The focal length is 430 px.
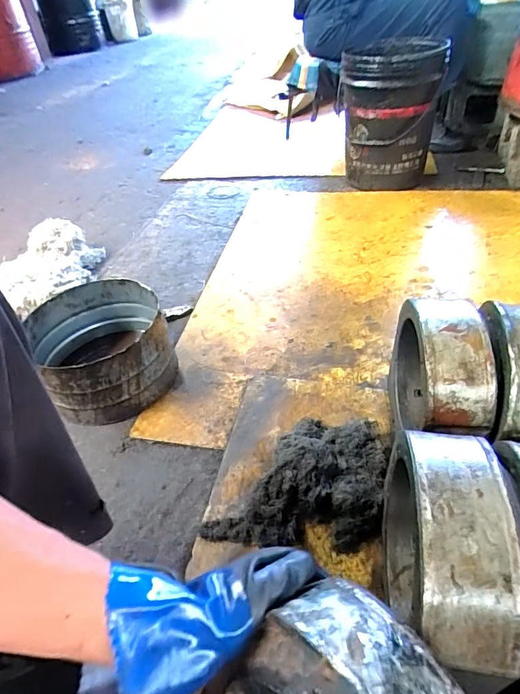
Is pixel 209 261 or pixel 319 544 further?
pixel 209 261

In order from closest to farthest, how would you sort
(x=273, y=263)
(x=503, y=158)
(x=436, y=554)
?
1. (x=436, y=554)
2. (x=273, y=263)
3. (x=503, y=158)

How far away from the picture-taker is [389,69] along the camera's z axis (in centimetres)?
115.5

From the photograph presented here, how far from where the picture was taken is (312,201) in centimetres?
142.0

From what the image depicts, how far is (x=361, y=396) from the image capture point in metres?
0.786

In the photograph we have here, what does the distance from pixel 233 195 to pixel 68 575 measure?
1.392m

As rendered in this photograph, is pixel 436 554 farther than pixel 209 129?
No

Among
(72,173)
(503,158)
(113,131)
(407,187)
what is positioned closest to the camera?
(407,187)

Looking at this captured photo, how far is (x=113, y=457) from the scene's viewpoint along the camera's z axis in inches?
28.99

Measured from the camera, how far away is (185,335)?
959mm

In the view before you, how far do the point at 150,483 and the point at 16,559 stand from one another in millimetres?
416

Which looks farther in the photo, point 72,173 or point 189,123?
point 189,123

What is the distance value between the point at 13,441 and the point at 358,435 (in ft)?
1.540

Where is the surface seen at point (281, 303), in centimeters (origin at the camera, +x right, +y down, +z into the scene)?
(5.0, -10.2, 102.4)

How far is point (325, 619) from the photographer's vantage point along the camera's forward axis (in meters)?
0.327

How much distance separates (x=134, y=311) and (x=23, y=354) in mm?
578

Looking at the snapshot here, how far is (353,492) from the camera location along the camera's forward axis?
1.958 ft

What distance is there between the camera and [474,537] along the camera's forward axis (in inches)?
13.90

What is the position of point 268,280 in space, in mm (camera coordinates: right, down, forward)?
(21, -170, 1104)

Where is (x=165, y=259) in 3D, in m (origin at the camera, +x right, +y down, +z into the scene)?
(-0.272, -0.251, 1.231)

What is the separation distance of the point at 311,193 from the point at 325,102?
2.285 feet

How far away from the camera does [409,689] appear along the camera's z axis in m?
0.289

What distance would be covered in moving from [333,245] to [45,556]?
1067 mm
